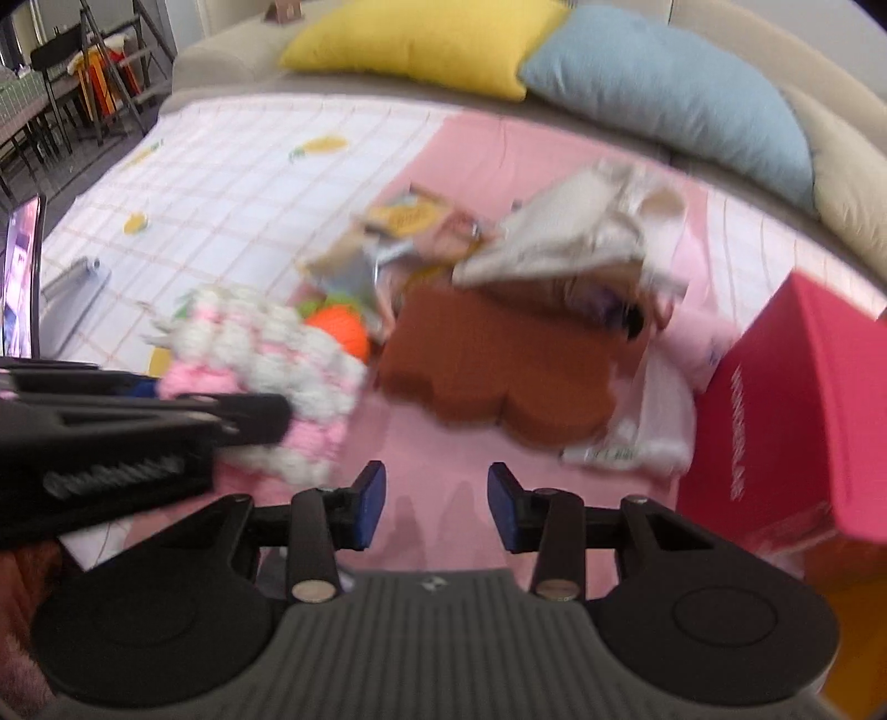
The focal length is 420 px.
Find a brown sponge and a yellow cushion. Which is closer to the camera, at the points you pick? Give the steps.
Brown sponge: at (463, 353), depth ≈ 20.1 cm
Yellow cushion: at (472, 46), depth ≈ 40.2 cm
Comparison: 20.1 < 40.2
Answer: brown sponge
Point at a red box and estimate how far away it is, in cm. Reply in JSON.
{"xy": [790, 461], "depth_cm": 10.5}
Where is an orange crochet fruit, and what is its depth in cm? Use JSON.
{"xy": [340, 321], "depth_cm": 20.3}
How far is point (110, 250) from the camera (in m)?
0.312
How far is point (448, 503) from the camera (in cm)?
19.6
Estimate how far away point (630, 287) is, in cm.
19.9
